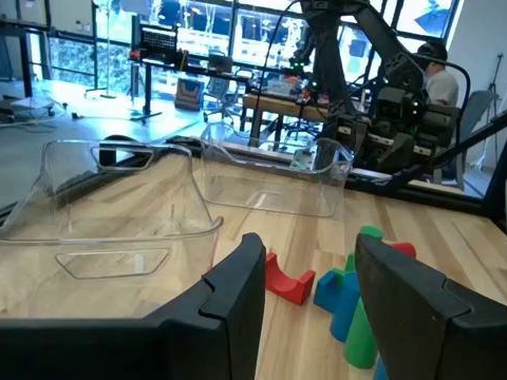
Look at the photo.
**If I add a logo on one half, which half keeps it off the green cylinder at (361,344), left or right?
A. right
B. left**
B.

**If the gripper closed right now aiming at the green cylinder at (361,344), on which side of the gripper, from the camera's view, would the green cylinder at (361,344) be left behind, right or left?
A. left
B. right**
B.

